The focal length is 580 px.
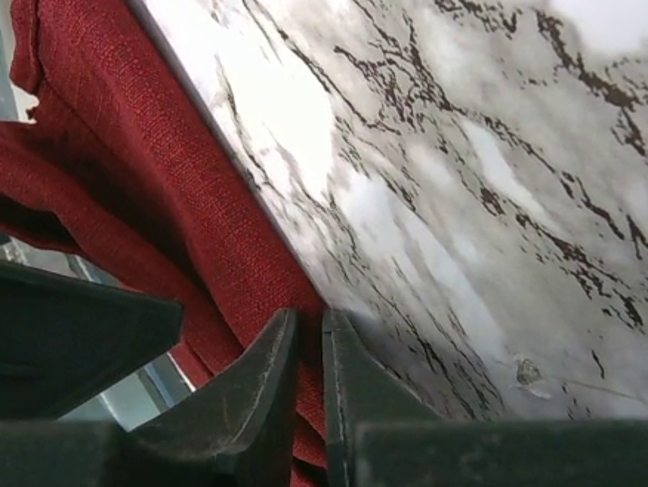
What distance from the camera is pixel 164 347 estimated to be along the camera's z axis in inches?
5.93

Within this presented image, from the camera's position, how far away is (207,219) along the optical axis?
0.153 m

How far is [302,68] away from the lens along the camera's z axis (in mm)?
114

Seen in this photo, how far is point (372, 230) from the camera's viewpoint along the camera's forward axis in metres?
0.120

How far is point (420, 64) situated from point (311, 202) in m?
0.052

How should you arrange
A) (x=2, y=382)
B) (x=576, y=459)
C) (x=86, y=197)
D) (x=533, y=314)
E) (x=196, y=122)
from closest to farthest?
(x=576, y=459), (x=533, y=314), (x=2, y=382), (x=196, y=122), (x=86, y=197)

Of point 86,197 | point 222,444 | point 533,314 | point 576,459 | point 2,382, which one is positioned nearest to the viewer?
point 576,459

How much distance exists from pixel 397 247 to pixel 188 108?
7.3cm

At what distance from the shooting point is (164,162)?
155mm

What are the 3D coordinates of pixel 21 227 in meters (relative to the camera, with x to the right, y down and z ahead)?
(-0.102, -0.005, 0.196)

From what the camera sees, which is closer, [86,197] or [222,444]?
[222,444]

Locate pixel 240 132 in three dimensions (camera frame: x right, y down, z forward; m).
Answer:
(-0.021, -0.028, 0.147)

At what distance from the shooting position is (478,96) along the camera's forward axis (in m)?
0.083

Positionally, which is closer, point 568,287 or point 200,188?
point 568,287

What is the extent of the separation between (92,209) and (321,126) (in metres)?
0.093

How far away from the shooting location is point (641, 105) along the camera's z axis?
66mm

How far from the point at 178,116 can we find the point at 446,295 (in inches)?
3.39

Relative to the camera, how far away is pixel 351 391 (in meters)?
0.091

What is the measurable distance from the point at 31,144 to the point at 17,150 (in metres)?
0.011

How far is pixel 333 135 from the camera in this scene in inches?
4.57

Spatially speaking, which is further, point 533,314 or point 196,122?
point 196,122

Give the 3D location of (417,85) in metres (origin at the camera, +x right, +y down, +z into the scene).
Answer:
(0.015, -0.025, 0.092)
